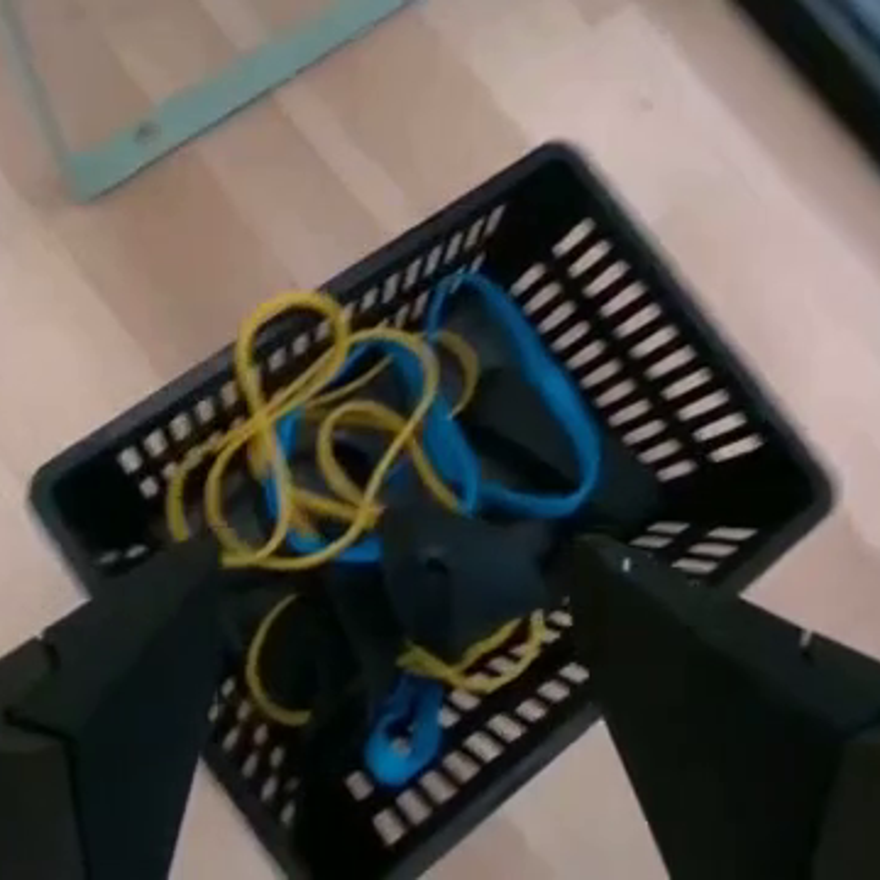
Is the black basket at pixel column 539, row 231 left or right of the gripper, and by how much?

45 millimeters to the right

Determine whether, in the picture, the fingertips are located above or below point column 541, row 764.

Above

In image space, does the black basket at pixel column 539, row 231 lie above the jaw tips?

Yes

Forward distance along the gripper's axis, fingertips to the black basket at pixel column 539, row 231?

About 125 millimeters

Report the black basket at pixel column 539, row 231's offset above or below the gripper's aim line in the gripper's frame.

32 millimeters up

